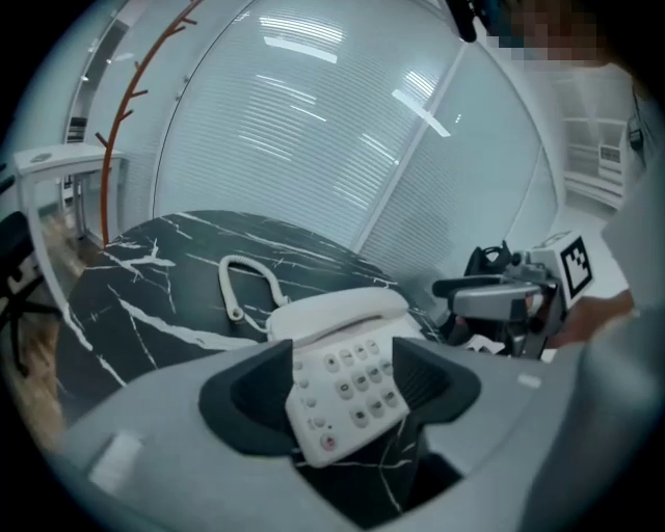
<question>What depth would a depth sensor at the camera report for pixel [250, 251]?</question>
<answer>35.0 cm</answer>
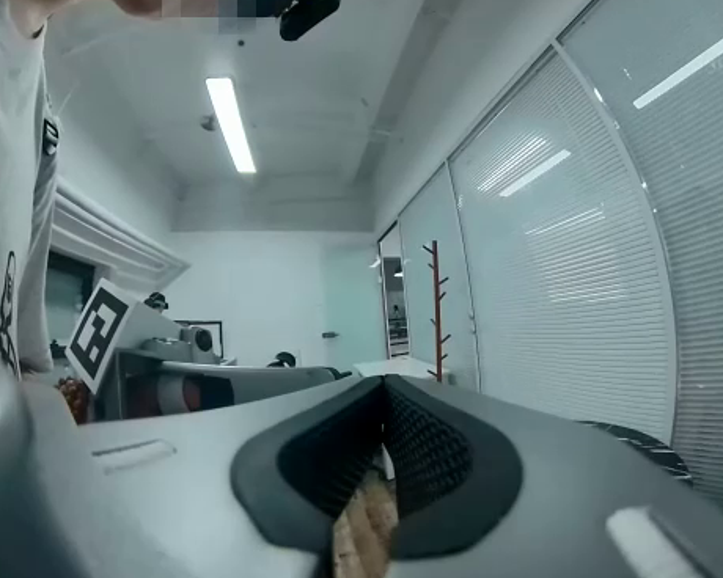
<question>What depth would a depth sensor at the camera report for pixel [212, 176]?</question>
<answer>329.9 cm</answer>
